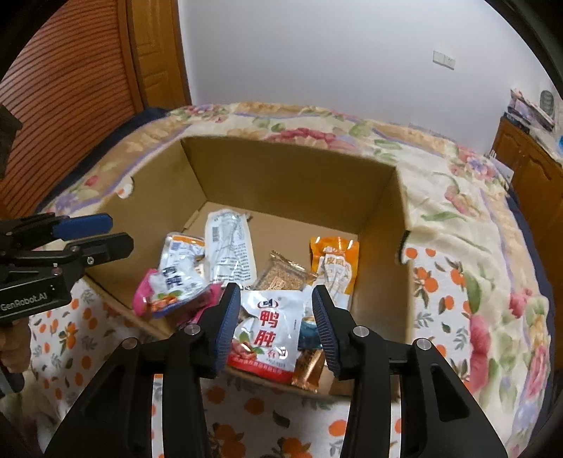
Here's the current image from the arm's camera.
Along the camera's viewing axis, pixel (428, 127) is 115cm out.
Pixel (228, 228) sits 30cm from the camera.
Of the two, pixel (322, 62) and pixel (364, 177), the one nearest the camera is pixel (364, 177).
